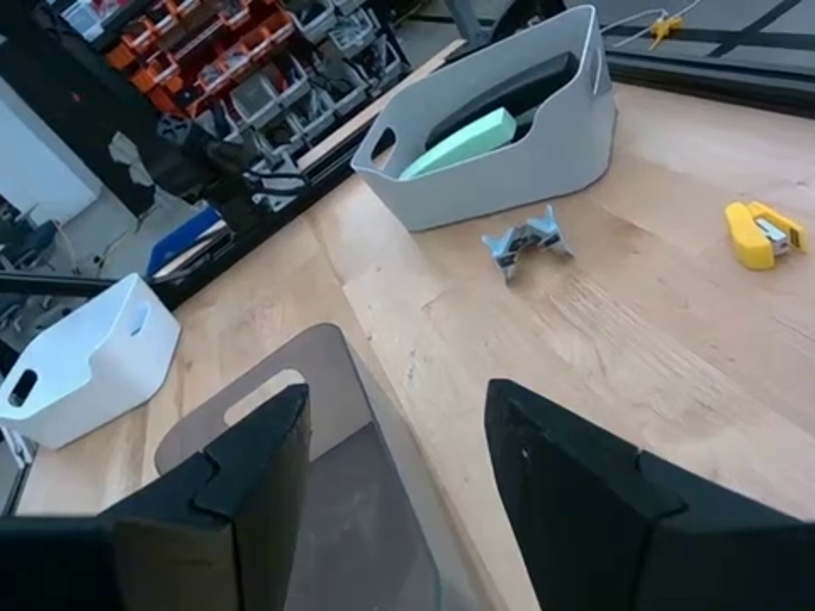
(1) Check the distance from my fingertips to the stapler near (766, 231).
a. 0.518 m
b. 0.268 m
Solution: b
